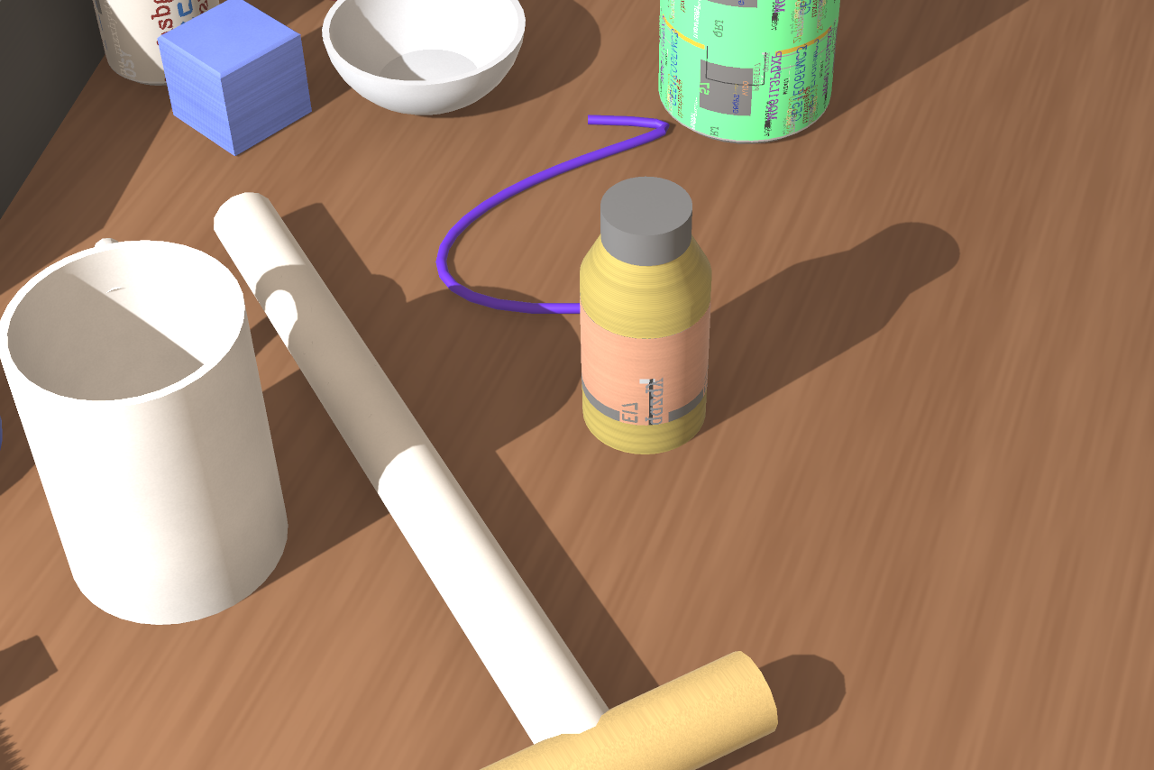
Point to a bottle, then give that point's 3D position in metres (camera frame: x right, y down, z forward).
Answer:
(645,320), at (0.022, -0.021, 0.610)

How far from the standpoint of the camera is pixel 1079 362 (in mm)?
684

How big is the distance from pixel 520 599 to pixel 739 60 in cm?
27.0

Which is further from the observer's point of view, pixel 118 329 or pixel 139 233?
pixel 139 233

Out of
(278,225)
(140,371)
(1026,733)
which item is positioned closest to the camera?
(1026,733)

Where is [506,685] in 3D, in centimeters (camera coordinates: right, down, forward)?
(-2.2, 9.2, 56.6)

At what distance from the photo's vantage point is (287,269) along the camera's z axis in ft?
2.265

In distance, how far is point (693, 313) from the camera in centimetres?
61.6

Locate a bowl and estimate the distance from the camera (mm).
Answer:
(424, 50), 825 mm

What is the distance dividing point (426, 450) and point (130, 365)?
0.103 metres

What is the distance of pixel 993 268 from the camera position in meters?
0.722

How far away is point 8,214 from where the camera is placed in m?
0.756

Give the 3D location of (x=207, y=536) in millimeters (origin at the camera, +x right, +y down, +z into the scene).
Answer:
(-116, 48, 584)

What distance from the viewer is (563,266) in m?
0.727

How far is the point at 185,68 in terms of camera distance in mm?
767

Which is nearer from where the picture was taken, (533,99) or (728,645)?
(728,645)

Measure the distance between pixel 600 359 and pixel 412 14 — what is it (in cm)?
26.2

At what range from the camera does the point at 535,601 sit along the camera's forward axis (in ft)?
1.919

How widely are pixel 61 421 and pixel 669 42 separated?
329 mm
